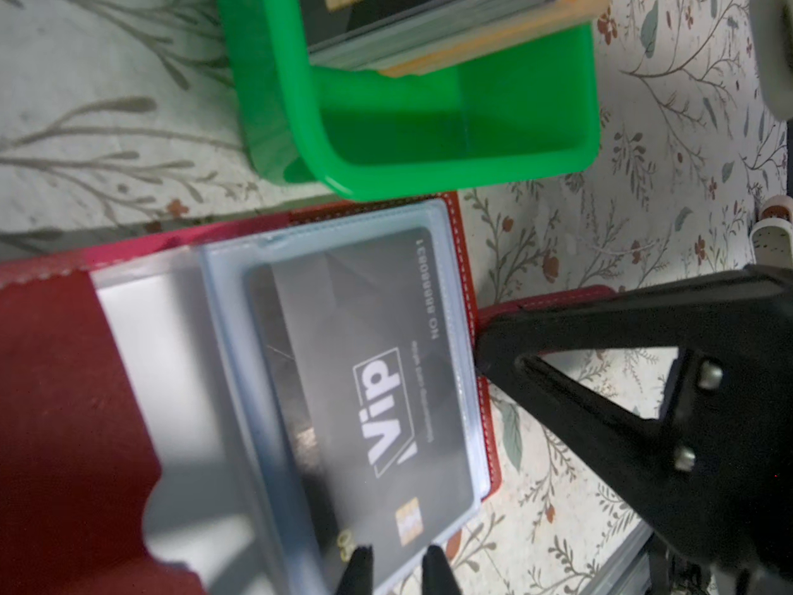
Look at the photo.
Quick question, how long is the black Vip card @ <347, 306>? Tell me briefly. Physically, the black Vip card @ <347, 306> is about 8.4 cm in length.
What's the spatial distance between the green tray @ <498, 119> and the black Vip card @ <347, 306>? Tell me briefly. The distance of the green tray @ <498, 119> from the black Vip card @ <347, 306> is about 7.7 cm.
